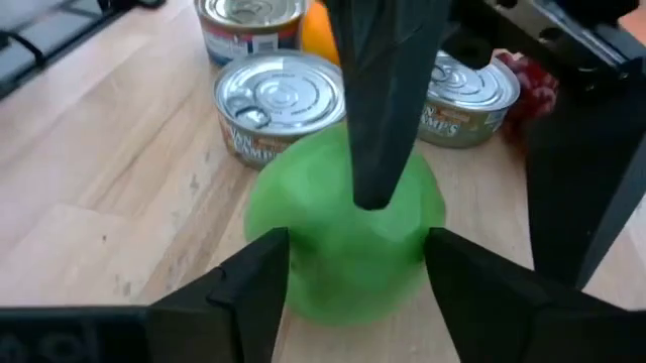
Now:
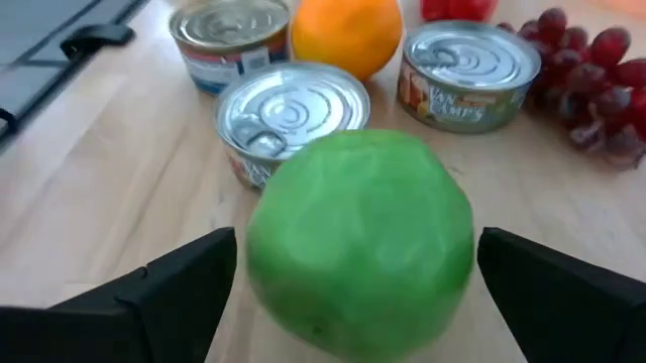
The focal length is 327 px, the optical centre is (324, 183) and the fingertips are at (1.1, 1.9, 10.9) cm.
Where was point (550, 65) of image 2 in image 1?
[528, 98]
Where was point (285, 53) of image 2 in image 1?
[294, 43]
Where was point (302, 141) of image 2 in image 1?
[284, 121]
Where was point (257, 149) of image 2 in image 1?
[244, 121]
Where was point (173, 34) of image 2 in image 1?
[196, 7]
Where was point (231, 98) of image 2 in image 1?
[233, 72]
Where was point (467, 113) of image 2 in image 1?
[443, 126]
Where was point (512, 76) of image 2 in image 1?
[491, 100]
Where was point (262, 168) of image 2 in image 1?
[245, 138]
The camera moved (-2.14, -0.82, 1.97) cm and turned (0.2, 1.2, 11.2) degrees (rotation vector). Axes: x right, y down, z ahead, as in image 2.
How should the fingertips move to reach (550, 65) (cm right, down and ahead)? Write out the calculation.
In image 1: (528, 98)
Lens distortion: small
With the camera's turn undone = (528, 98) rotated by (-0.2, -1.2, -11.2) degrees = (499, 63)
Disparity in x = 499 - 550 = -51 px
Pixels from centre = 499 - 324 = 175 px
Depth = (focal length * move right - pixels from centre * move ahead) / disparity = (327 * (-2.14) - 175 * 1.97) / (-51) = (-699.78 - 344.75) / (-51) = -1044.53 / (-51) = 20.5 cm
Right of the camera ≈ 14.4 cm
Down from the camera ≈ -7.5 cm
Offset = (right, down, depth) - fingertips = (14.4, -7.5, 20.5) - (1.1, 1.9, 10.9) = (13.3, -9.4, 9.6) cm
Is that point where the fingertips would close? no
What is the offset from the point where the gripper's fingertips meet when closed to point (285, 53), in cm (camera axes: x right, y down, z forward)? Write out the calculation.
In image 1: (294, 43)
Lens distortion: small
With the camera's turn undone = (294, 43) rotated by (-0.2, -1.2, -11.2) degrees = (261, 53)
Disparity in x = 261 - 285 = -24 px
Pixels from centre = 261 - 324 = -63 px
Depth = (focal length * move right - pixels from centre * move ahead) / disparity = (327 * (-2.14) - (-63) * 1.97) / (-24) = (-699.78 - (-124.11)) / (-24) = -575.67 / (-24) = 24.0 cm
Right of the camera = (x - centre x) * depth / focal length = (285 - 324) * 24.0 / 327 = -2.9 cm
Down from the camera = (y - centre y) * depth / focal length = (53 - 183) * 24.0 / 327 = -9.5 cm
Offset = (right, down, depth) - fingertips = (-2.9, -9.5, 24.0) - (1.1, 1.9, 10.9) = (-4.0, -11.4, 13.1) cm
Is that point where the fingertips would close? no
